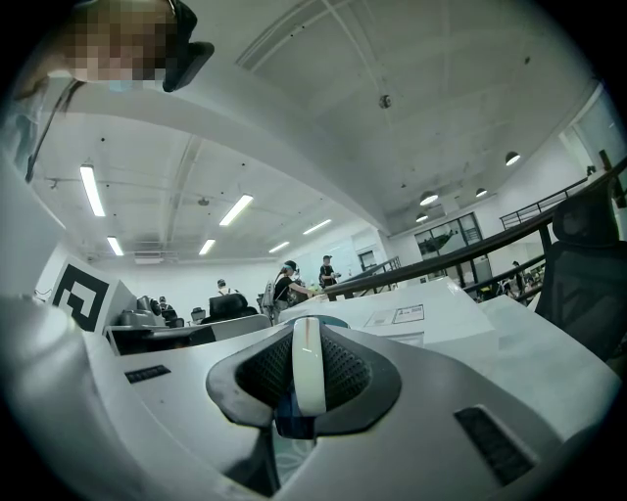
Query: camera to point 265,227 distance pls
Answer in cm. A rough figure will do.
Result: Approximately 526 cm.
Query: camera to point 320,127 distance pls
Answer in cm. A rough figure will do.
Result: Approximately 206 cm.
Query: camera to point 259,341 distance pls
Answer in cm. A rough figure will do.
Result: Approximately 8 cm.
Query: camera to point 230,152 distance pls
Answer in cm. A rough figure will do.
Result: Approximately 214 cm.
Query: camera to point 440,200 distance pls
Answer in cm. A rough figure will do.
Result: Approximately 432 cm.
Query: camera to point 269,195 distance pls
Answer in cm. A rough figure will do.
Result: Approximately 369 cm.
